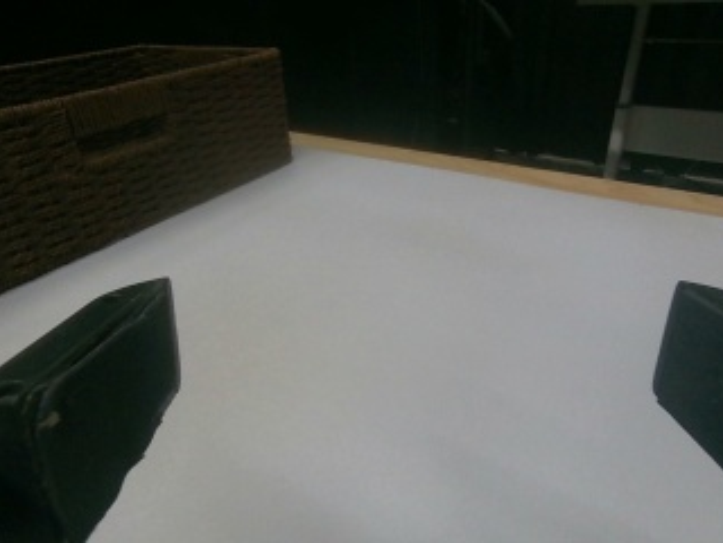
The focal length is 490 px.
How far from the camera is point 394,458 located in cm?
21.8

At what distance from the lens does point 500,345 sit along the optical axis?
0.908 feet

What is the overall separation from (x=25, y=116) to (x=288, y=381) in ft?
0.879

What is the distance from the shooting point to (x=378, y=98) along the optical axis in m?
1.730

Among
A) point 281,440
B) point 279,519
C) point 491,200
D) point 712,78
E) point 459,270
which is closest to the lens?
point 279,519

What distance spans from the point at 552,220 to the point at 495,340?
16.5cm

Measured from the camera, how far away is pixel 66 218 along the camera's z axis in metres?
0.380

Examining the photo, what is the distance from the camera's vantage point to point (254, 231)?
41.6 cm

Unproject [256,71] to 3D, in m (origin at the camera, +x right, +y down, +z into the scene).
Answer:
(-0.104, -0.199, 0.487)

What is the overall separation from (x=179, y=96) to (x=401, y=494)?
14.84 inches

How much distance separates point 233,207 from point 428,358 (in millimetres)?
272

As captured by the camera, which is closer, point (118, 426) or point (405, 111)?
point (118, 426)

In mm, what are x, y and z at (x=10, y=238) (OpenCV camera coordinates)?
(-253, -24, 353)

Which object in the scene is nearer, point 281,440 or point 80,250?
point 281,440

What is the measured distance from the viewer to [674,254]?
0.343 m

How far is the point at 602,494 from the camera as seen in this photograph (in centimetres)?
19.6

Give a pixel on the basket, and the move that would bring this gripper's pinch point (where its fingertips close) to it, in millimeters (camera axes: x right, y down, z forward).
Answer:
(77,145), offset (-225, -104, 259)

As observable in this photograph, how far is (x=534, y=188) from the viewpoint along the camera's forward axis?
0.453 metres
